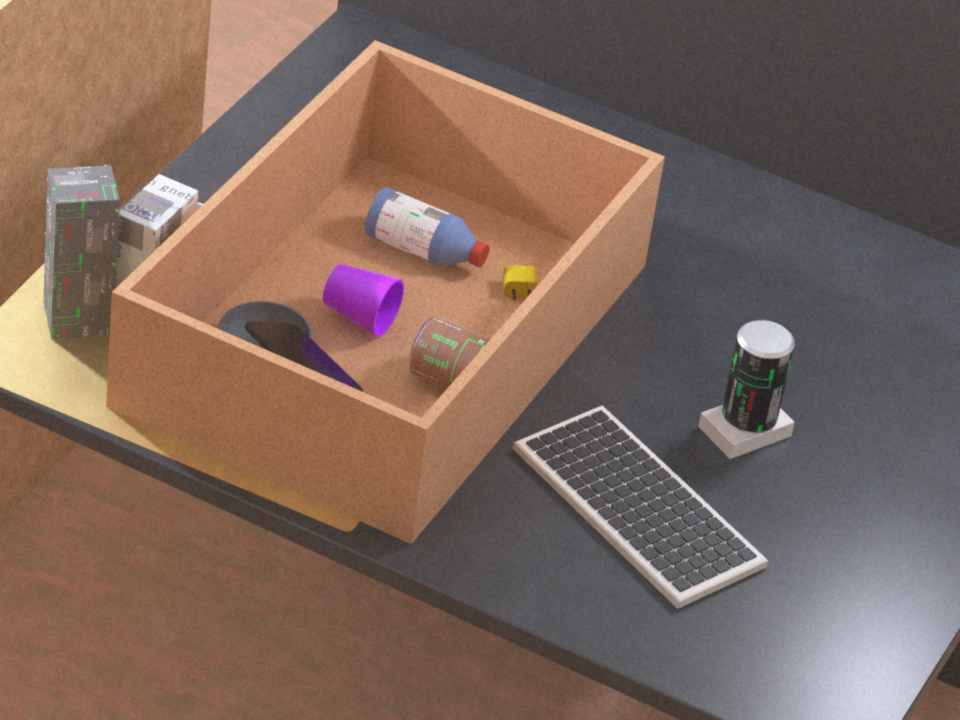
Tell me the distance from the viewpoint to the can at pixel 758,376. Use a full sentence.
From the lens, the can at pixel 758,376 is about 3.89 metres away.
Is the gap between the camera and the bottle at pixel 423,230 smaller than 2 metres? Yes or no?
No.
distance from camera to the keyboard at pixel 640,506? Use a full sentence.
Measured from the camera, the keyboard at pixel 640,506 is 3.84 metres away.
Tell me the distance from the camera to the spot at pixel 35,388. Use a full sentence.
The distance from the camera to the spot at pixel 35,388 is 3.91 metres.
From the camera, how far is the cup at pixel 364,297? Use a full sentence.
Measured from the camera, the cup at pixel 364,297 is 4.00 metres away.
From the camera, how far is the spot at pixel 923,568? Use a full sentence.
The spot at pixel 923,568 appears at a camera distance of 3.84 metres.
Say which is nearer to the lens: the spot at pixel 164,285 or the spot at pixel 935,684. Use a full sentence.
Of the spot at pixel 935,684 and the spot at pixel 164,285, the one nearer the lens is the spot at pixel 164,285.
